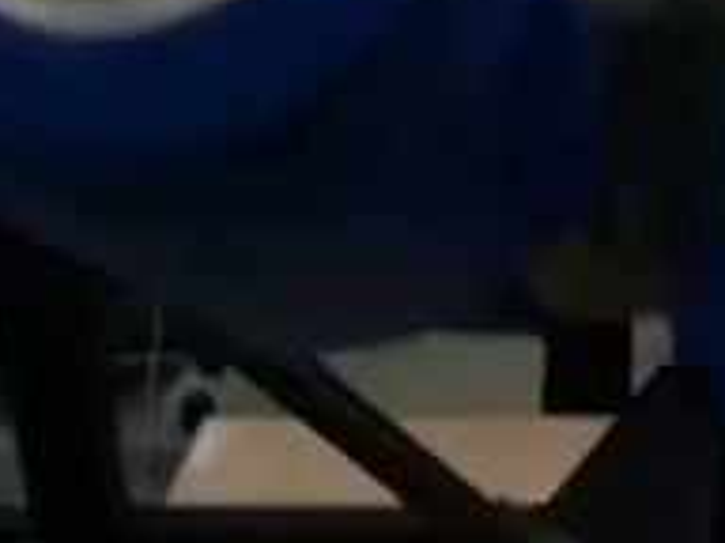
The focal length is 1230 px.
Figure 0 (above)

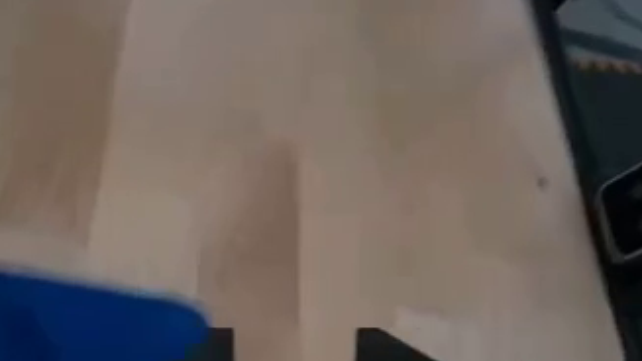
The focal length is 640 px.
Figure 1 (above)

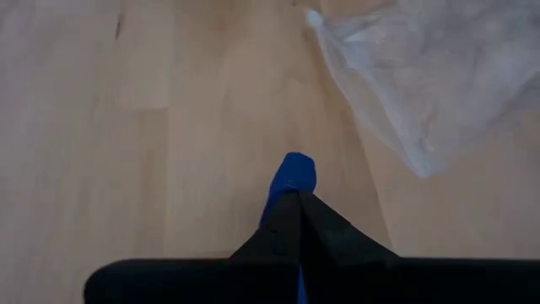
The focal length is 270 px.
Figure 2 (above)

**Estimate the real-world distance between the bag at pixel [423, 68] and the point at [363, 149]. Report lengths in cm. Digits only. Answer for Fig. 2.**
9.1

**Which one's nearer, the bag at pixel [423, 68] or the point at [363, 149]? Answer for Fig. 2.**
point at [363, 149]

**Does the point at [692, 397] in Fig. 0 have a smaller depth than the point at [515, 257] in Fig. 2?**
yes

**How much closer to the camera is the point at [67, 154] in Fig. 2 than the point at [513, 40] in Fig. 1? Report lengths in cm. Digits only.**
24.8

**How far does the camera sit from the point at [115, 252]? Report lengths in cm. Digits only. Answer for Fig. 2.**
14.3

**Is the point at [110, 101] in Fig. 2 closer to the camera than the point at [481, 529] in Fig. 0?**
yes

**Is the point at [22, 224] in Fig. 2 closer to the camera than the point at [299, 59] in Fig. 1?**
yes

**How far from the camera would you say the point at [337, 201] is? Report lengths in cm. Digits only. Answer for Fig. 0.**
8.9

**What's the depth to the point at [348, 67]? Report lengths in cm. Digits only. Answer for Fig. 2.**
20.5

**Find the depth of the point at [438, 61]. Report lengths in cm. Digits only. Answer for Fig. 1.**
37.4

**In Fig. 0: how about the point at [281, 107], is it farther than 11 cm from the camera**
no

